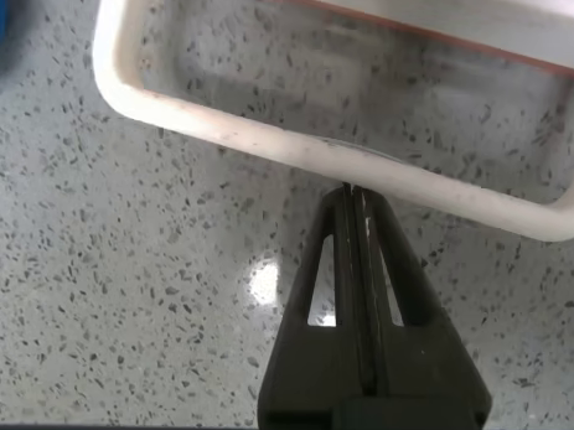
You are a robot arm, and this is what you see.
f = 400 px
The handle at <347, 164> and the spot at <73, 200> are 5 inches apart.
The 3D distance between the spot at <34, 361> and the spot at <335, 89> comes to 7 inches.
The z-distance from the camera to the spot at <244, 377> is 6 inches.
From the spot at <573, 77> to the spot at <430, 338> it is 5 inches.
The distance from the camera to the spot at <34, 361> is 7 inches.
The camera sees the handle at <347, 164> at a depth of 4 inches.
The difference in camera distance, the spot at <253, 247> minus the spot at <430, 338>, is 3 inches.
